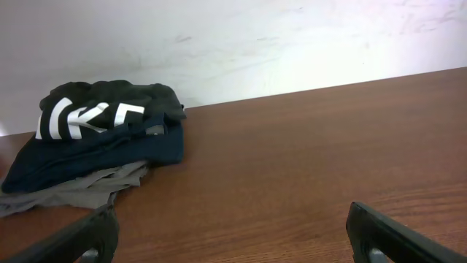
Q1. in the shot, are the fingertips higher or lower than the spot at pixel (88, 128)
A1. lower

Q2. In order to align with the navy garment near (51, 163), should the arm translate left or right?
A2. left

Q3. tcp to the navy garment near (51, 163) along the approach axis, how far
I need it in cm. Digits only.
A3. 21.6

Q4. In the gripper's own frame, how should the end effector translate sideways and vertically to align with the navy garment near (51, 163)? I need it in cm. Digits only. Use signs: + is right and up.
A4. [-26.7, -11.9]

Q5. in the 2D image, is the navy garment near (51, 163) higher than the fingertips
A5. yes

